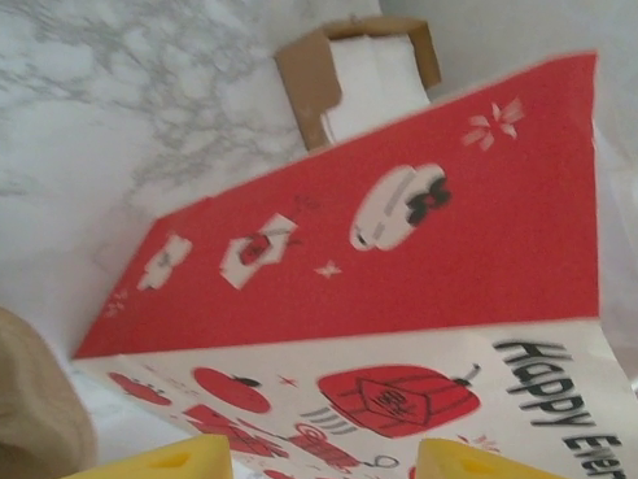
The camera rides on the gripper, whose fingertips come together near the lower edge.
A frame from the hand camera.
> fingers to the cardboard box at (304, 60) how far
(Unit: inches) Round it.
That's about 16 inches.
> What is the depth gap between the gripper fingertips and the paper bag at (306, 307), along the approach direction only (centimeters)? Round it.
Looks like 9 centimeters.
